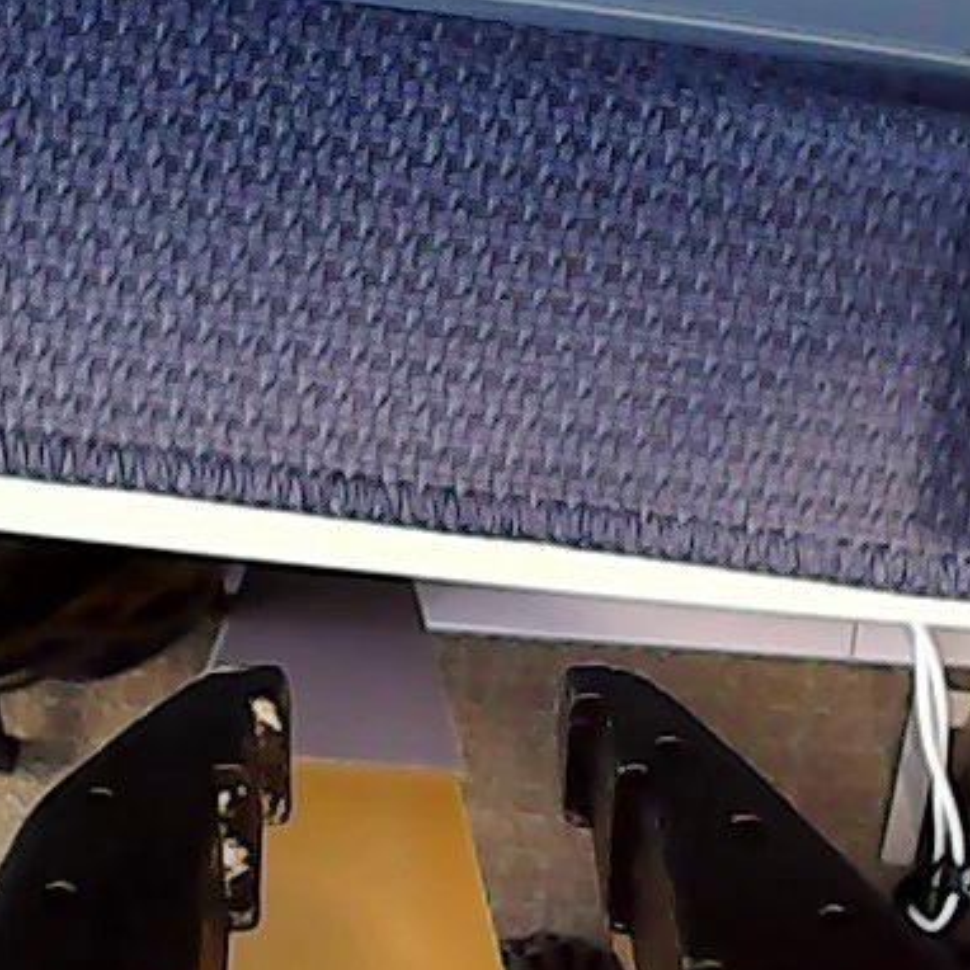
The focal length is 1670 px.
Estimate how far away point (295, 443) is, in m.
0.320
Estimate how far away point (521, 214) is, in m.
0.315
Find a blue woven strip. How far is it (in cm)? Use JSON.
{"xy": [455, 275], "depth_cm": 31.6}
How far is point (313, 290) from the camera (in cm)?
31.5
